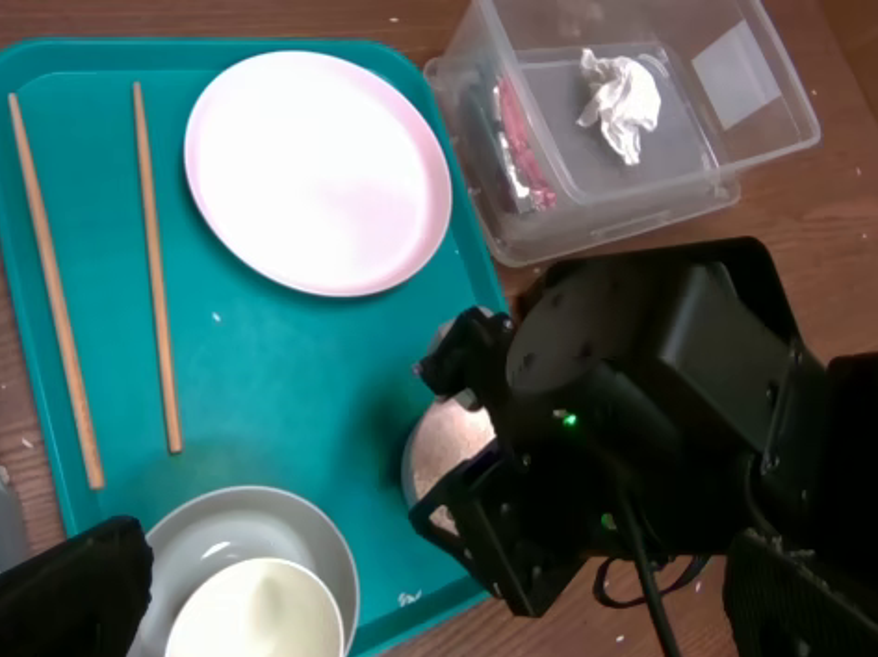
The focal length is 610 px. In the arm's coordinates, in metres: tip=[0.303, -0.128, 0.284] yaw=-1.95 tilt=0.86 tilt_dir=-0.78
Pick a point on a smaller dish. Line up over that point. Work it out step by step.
Smaller dish: at (258, 620)
Spot straight below the gripper: (229, 534)
Error right in the image ≈ 0.008 m
Error up in the image ≈ -0.036 m
Image right, in the arm's axes = (cos(yaw), sin(yaw)) = (cos(-1.95), sin(-1.95)) = (-0.370, -0.929)
Image up, in the arm's axes = (-sin(yaw), cos(yaw)) = (0.929, -0.370)
Move = error right × image right + error up × image up = 0.008 × (-0.370, -0.929) + (-0.036) × (0.929, -0.370) = (-0.036, 0.006) m
Goal = tip + move = (0.303, -0.128) + (-0.036, 0.006) = (0.267, -0.122) m
Distance to move = √((-0.036)² + 0.006²) = 0.036 m
Lined up already (within 0.02 m)? 0.036 ≥ 0.02, so no
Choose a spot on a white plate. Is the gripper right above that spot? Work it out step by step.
White plate: at (316, 160)
Spot straight below the gripper: (229, 534)
Error right in the image ≈ 0.030 m
Error up in the image ≈ 0.254 m
Image right, in the arm's axes = (cos(yaw), sin(yaw)) = (cos(-1.95), sin(-1.95)) = (-0.370, -0.929)
Image up, in the arm's axes = (-sin(yaw), cos(yaw)) = (0.929, -0.370)
Move = error right × image right + error up × image up = 0.030 × (-0.370, -0.929) + 0.254 × (0.929, -0.370) = (0.225, -0.122) m
Goal = tip + move = (0.303, -0.128) + (0.225, -0.122) = (0.528, -0.250) m
Distance to move = √(0.225² + (-0.122)²) = 0.256 m
Lined up (within 0.02 m)? 0.256 ≥ 0.02, so no
